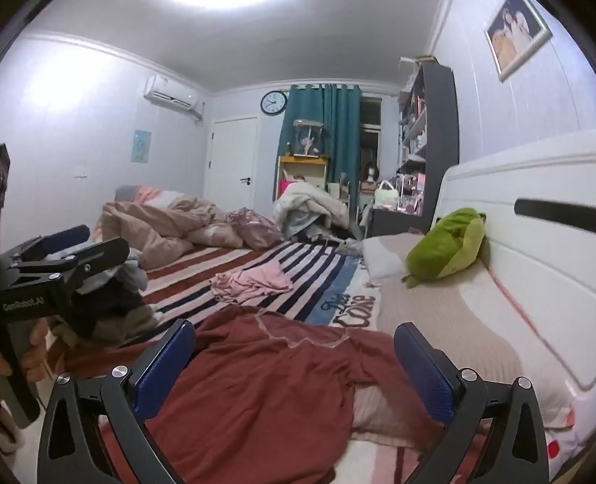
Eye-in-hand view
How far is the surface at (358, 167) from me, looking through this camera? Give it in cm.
290.6cm

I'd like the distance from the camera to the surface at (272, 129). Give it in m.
3.192m

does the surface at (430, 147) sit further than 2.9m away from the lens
no

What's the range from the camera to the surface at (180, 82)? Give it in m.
2.546m

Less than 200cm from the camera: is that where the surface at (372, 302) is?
yes

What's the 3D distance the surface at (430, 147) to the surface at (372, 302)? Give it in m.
1.228m

